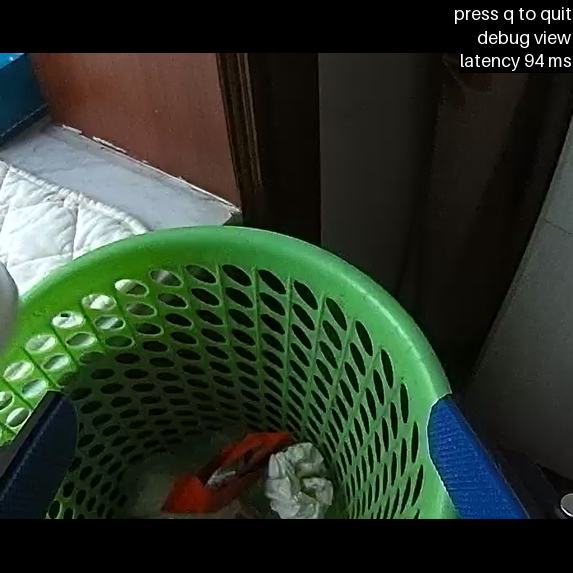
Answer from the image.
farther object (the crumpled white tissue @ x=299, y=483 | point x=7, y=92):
Point x=7, y=92
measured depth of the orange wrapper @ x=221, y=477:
0.387 m
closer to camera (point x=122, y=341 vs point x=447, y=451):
Point x=447, y=451
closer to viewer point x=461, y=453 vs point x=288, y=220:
Point x=461, y=453
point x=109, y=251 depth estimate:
0.300 m
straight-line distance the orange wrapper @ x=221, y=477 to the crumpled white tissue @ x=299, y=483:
0.063 m
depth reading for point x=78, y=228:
0.395 m
